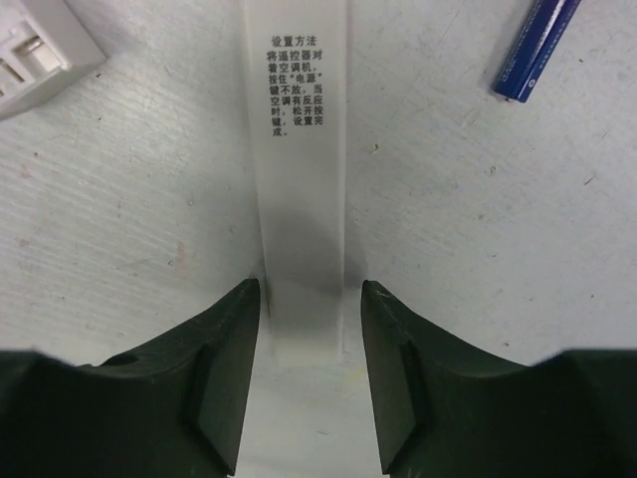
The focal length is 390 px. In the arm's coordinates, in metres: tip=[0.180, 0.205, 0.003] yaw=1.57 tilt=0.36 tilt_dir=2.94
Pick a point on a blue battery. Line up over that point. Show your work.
Blue battery: pixel (549, 17)
Where the gripper would land: (308, 285)
Error right in the image ≈ 0.065 m
Error up in the image ≈ 0.091 m
Image right, in the arm's axes = (cos(yaw), sin(yaw)) = (cos(1.57), sin(1.57)) = (0.001, 1.000)
Image up, in the arm's axes = (-sin(yaw), cos(yaw)) = (-1.000, 0.001)
Move = error right · image right + error up · image up = 0.065 · (0.001, 1.000) + 0.091 · (-1.000, 0.001) = (-0.091, 0.065) m
New position = tip + move = (0.180, 0.205) + (-0.091, 0.065) = (0.089, 0.270) m
Length of the move = √((-0.091)² + 0.065²) = 0.112 m
Lined up before moving (within 0.02 m)? 0.112 ≥ 0.02, so no
